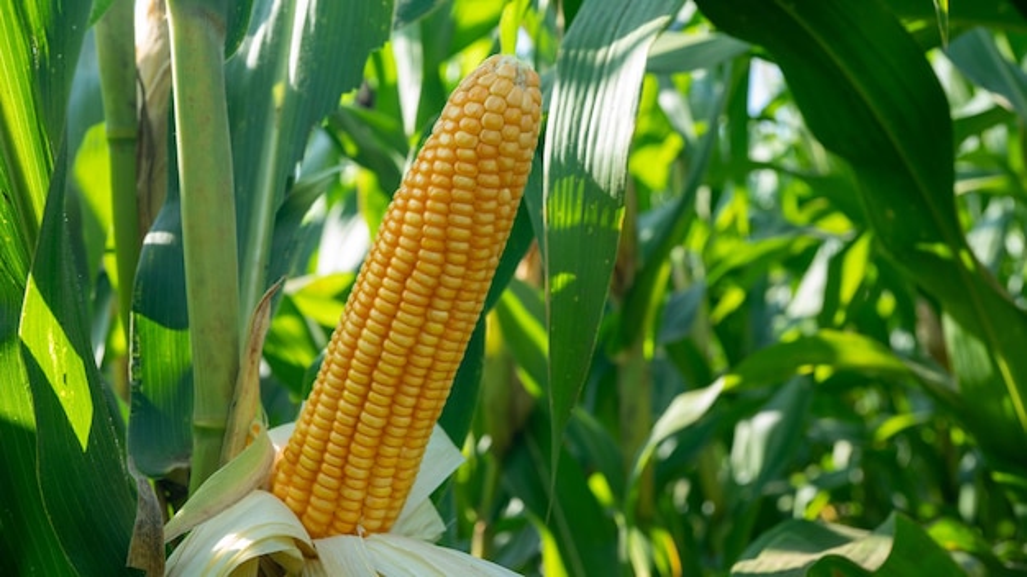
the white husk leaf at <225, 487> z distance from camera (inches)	26
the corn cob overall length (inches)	7
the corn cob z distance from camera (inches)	25
